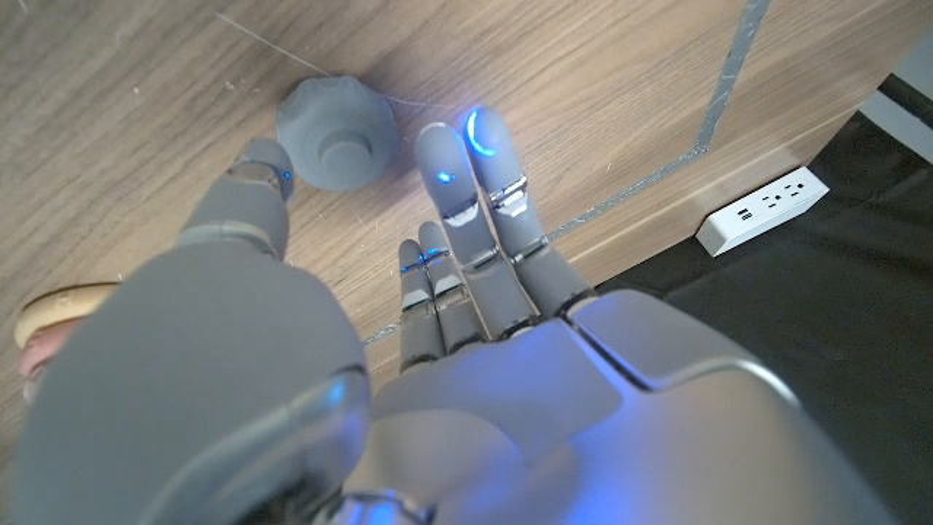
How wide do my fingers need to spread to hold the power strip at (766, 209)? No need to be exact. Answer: Maybe 54 millimeters.
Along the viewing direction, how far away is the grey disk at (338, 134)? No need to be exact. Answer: It's 156 millimeters away.
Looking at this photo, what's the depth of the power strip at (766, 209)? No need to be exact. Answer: I'd say 464 millimeters.
